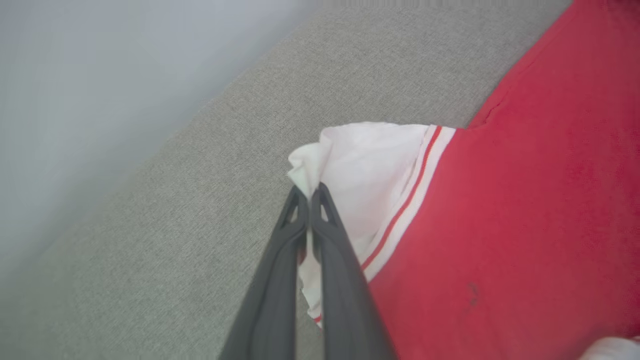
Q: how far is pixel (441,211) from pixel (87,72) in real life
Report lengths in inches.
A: 15.0 in.
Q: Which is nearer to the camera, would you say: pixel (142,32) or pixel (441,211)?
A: Pixel (441,211).
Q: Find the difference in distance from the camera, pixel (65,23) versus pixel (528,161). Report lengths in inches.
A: 1.5 in.
